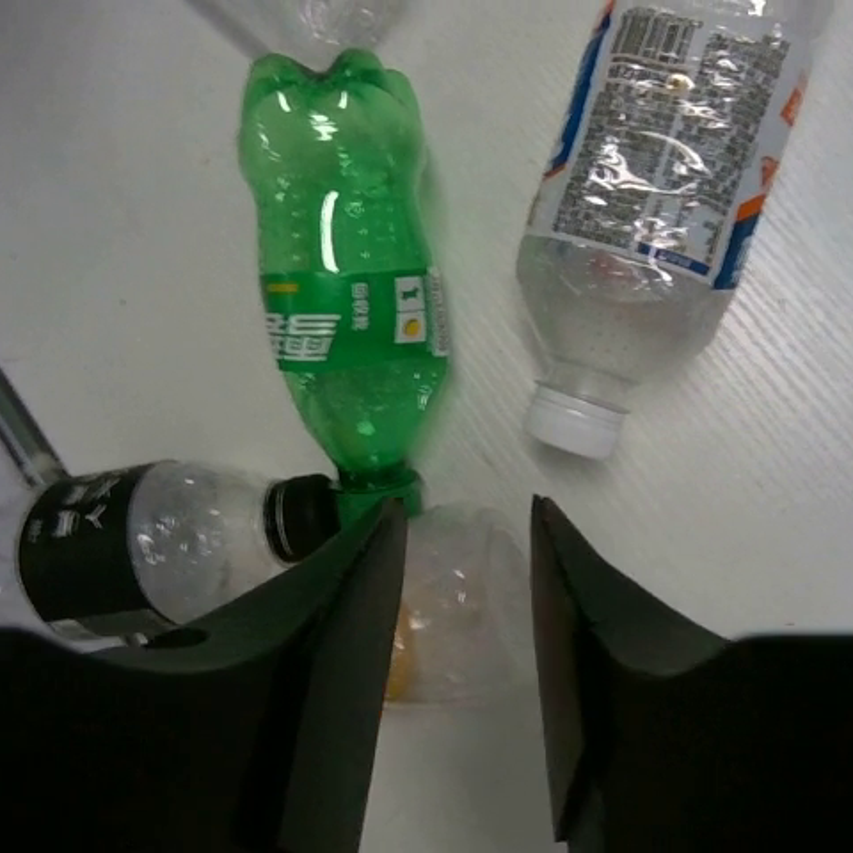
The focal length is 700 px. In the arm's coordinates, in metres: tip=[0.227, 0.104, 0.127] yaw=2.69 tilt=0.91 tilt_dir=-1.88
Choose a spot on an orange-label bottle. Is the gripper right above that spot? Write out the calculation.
Orange-label bottle: at (445, 613)
Spot straight below the gripper: (534, 484)
Gap right in the picture ≈ -0.021 m
Gap up in the picture ≈ -0.038 m
Picture right, in the arm's axes = (cos(yaw), sin(yaw)) = (cos(2.69), sin(2.69)) = (-0.900, 0.436)
Picture up, in the arm's axes = (-sin(yaw), cos(yaw)) = (-0.436, -0.900)
Move = gap right × picture right + gap up × picture up = -0.021 × (-0.900, 0.436) + (-0.038) × (-0.436, -0.900) = (0.035, 0.025) m
Goal = tip + move = (0.227, 0.104) + (0.035, 0.025) = (0.262, 0.129) m
Length of the move = √(0.035² + 0.025²) = 0.043 m
Lined up (within 0.02 m)? 0.043 ≥ 0.02, so no
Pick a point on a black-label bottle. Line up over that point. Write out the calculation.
Black-label bottle: at (96, 535)
Spot straight below the gripper: (534, 484)
Gap right in the picture ≈ -0.141 m
Gap up in the picture ≈ -0.016 m
Picture right, in the arm's axes = (cos(yaw), sin(yaw)) = (cos(2.69), sin(2.69)) = (-0.900, 0.436)
Picture up, in the arm's axes = (-sin(yaw), cos(yaw)) = (-0.436, -0.900)
Move = gap right × picture right + gap up × picture up = -0.141 × (-0.900, 0.436) + (-0.016) × (-0.436, -0.900) = (0.134, -0.047) m
Goal = tip + move = (0.227, 0.104) + (0.134, -0.047) = (0.361, 0.057) m
Length of the move = √(0.134² + (-0.047)²) = 0.142 m
Lined up already (within 0.02 m)? 0.142 ≥ 0.02, so no
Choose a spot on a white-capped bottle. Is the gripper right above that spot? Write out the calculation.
White-capped bottle: at (656, 198)
Spot straight below the gripper: (534, 484)
Gap right in the picture ≈ 0.042 m
Gap up in the picture ≈ 0.084 m
Picture right, in the arm's axes = (cos(yaw), sin(yaw)) = (cos(2.69), sin(2.69)) = (-0.900, 0.436)
Picture up, in the arm's axes = (-sin(yaw), cos(yaw)) = (-0.436, -0.900)
Move = gap right × picture right + gap up × picture up = 0.042 × (-0.900, 0.436) + 0.084 × (-0.436, -0.900) = (-0.074, -0.057) m
Goal = tip + move = (0.227, 0.104) + (-0.074, -0.057) = (0.153, 0.047) m
Length of the move = √((-0.074)² + (-0.057)²) = 0.093 m
Lined up (within 0.02 m)? 0.093 ≥ 0.02, so no
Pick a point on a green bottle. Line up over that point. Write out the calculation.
Green bottle: at (349, 302)
Spot straight below the gripper: (534, 484)
Gap right in the picture ≈ -0.051 m
Gap up in the picture ≈ 0.060 m
Picture right, in the arm's axes = (cos(yaw), sin(yaw)) = (cos(2.69), sin(2.69)) = (-0.900, 0.436)
Picture up, in the arm's axes = (-sin(yaw), cos(yaw)) = (-0.436, -0.900)
Move = gap right × picture right + gap up × picture up = -0.051 × (-0.900, 0.436) + 0.060 × (-0.436, -0.900) = (0.020, -0.076) m
Goal = tip + move = (0.227, 0.104) + (0.020, -0.076) = (0.247, 0.028) m
Length of the move = √(0.020² + (-0.076)²) = 0.079 m
Lined up already (within 0.02 m)? 0.079 ≥ 0.02, so no
